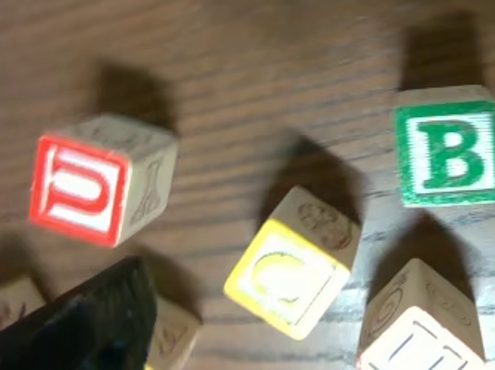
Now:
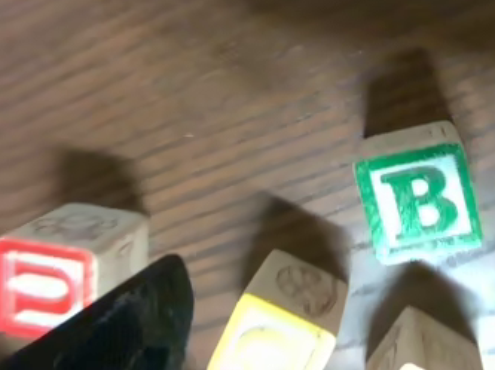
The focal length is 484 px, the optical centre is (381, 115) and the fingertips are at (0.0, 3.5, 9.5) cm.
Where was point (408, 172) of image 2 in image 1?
[445, 123]
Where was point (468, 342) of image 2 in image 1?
[467, 298]
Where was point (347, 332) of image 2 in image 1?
[355, 271]
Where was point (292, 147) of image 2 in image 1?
[327, 91]
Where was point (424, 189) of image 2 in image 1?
[456, 142]
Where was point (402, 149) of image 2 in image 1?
[440, 101]
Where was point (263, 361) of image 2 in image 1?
[279, 284]
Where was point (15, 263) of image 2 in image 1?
[55, 160]
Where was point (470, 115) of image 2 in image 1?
out of view
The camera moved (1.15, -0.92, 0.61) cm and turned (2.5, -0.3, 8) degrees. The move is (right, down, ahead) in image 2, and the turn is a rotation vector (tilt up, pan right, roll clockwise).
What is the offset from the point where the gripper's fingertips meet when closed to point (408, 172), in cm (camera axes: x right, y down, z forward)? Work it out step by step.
Match in image 1: (445, 123)
Lens distortion: small
Corrected for the turn = (445, 123) rotated by (-2.5, 0.3, -8) degrees = (450, 135)
Shift in x = 450 − 408 = 42 px
Pixels from centre = 450 − 381 = 69 px
Depth = (focal length × move right − pixels from centre × move ahead) ÷ shift = (484 × 1.15 − 69 × 0.61) ÷ 42 = (556.6 − 42.09) ÷ 42 = 514.51 ÷ 42 = 12.3 cm
Right of the camera = (x − centre x) × depth ÷ focal length = (408 − 381) × 12.3 ÷ 484 = 0.7 cm
Down from the camera = (y − centre y) × depth ÷ focal length = (172 − 115) × 12.3 ÷ 484 = 1.4 cm
From the fingertips = (right, down, depth) − fingertips = (0.7, 1.4, 12.3) − (0.0, 3.5, 9.5) = (0.7, -2.1, 2.8) cm
Between the fingers? no
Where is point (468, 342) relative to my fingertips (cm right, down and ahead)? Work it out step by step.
Match in image 1: (467, 298)
Lens distortion: small
Corrected for the turn = (467, 298) rotated by (-2.5, 0.3, -8) degrees = (498, 308)
Shift in y = 308 − 342 = -34 px
Pixels from centre = 308 − 115 = 193 px
Depth = (focal length × move down − pixels from centre × move ahead) ÷ shift = (484 × (-0.92) − 193 × 0.61) ÷ (-34) = (-445.28 − 117.73) ÷ (-34) = -563.01 ÷ (-34) = 16.6 cm
Right of the camera = (x − centre x) × depth ÷ focal length = (468 − 381) × 16.6 ÷ 484 = 3.0 cm
Down from the camera = (y − centre y) × depth ÷ focal length = (342 − 115) × 16.6 ÷ 484 = 7.8 cm
From the fingertips = (right, down, depth) − fingertips = (3.0, 7.8, 16.6) − (0.0, 3.5, 9.5) = (3.0, 4.3, 7.1) cm
Between the fingers? no
